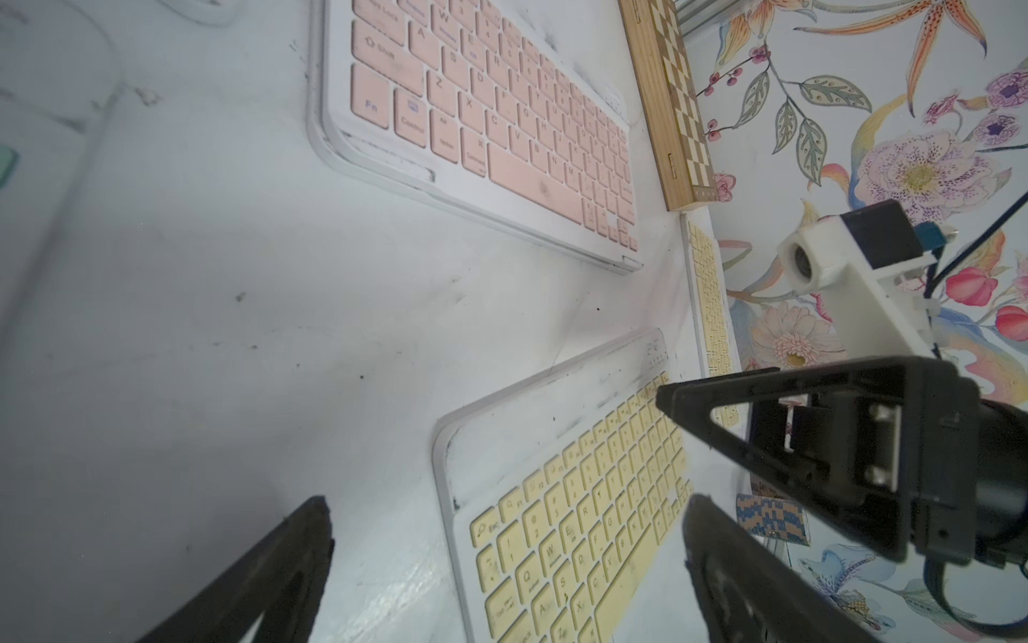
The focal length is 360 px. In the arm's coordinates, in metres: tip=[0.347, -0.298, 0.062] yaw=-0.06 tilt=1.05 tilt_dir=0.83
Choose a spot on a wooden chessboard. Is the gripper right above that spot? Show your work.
Wooden chessboard: at (662, 74)
Spot straight below the gripper: (410, 494)
Offset right in the picture ≈ 0.249 m
Offset up in the picture ≈ 0.347 m
Picture right, in the arm's axes = (cos(yaw), sin(yaw)) = (cos(-0.06), sin(-0.06)) = (0.998, -0.060)
Picture up, in the arm's axes = (-sin(yaw), cos(yaw)) = (0.060, 0.998)
Move = offset right × picture right + offset up × picture up = 0.249 × (0.998, -0.060) + 0.347 × (0.060, 0.998) = (0.269, 0.331) m
Target = tip + move = (0.347, -0.298) + (0.269, 0.331) = (0.616, 0.033) m
Length of the move = √(0.269² + 0.331²) = 0.427 m
Lined up (within 0.02 m)? 0.427 ≥ 0.02, so no
